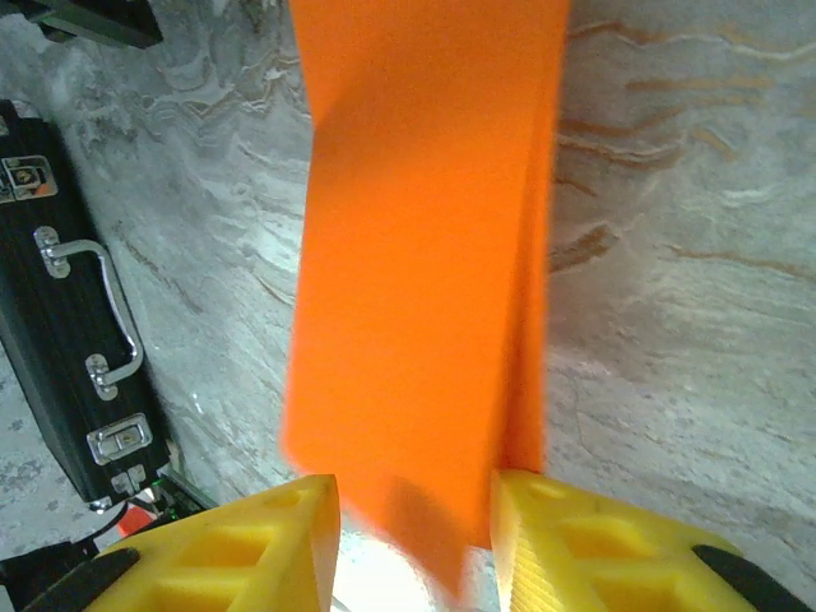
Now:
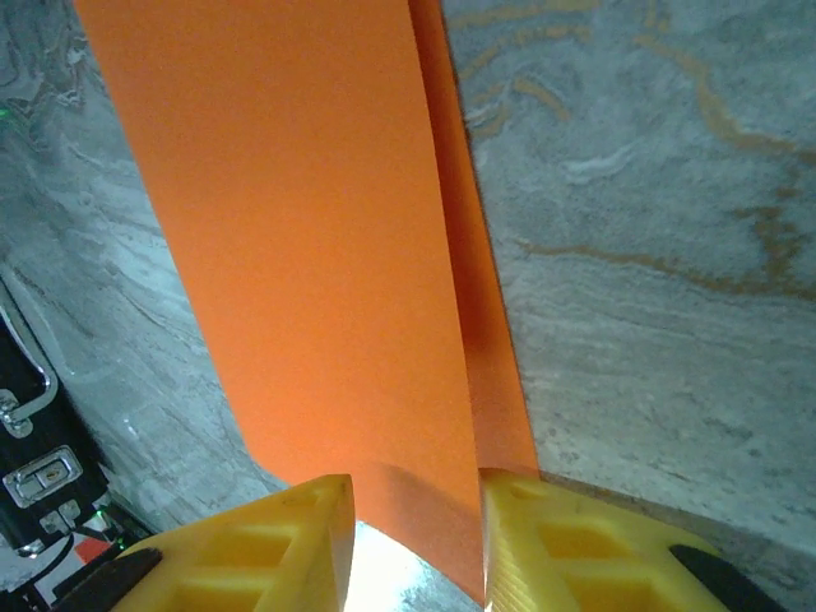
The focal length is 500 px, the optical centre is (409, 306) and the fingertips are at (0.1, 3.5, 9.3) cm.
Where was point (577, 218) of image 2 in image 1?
[726, 232]
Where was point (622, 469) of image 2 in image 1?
[732, 433]
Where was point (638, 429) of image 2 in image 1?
[752, 398]
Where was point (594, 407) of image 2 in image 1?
[715, 380]
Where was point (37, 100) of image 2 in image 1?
[219, 104]
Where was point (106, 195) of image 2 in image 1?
[266, 187]
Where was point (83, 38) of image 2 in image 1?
[289, 61]
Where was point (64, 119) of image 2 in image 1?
[242, 122]
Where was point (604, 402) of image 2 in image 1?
[725, 376]
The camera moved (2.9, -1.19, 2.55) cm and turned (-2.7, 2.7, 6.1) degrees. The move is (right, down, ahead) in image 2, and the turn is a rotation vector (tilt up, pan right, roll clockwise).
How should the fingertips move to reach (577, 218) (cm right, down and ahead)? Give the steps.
In image 1: (726, 232)
Lens distortion: small
With the camera's turn undone = (726, 232) rotated by (2.7, -2.7, -6.1) degrees = (686, 179)
Disparity in x = 686 − 577 = 109 px
Pixels from centre = 686 − 409 = 277 px
Depth = (focal length × move right − pixels from centre × move ahead) / disparity = (500 × 2.9 − 277 × 2.55) / 109 = (1450 − 706.35) / 109 = 743.65 / 109 = 6.8 cm
Right of the camera = (x − centre x) × depth / focal length = (577 − 409) × 6.8 / 500 = 2.3 cm
Down from the camera = (y − centre y) × depth / focal length = (218 − 306) × 6.8 / 500 = -1.2 cm
Offset = (right, down, depth) − fingertips = (2.3, -1.2, 6.8) − (0.1, 3.5, 9.3) = (2.2, -4.7, -2.5) cm
Would closing now pinch that exact spot? no
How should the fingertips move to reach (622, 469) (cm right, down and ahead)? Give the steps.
In image 1: (732, 433)
Lens distortion: small
With the camera's turn undone = (732, 433) rotated by (2.7, -2.7, -6.1) degrees = (707, 373)
Disparity in y = 373 − 469 = -96 px
Pixels from centre = 373 − 306 = 67 px
Depth = (focal length × move down − pixels from centre × move ahead) / disparity = (500 × (-1.19) − 67 × 2.55) / (-96) = (-595 − 170.85) / (-96) = -765.85 / (-96) = 8.0 cm
Right of the camera = (x − centre x) × depth / focal length = (622 − 409) × 8.0 / 500 = 3.4 cm
Down from the camera = (y − centre y) × depth / focal length = (469 − 306) × 8.0 / 500 = 2.6 cm
Offset = (right, down, depth) − fingertips = (3.4, 2.6, 8.0) − (0.1, 3.5, 9.3) = (3.3, -0.9, -1.3) cm
Would closing now pinch that exact spot? maybe
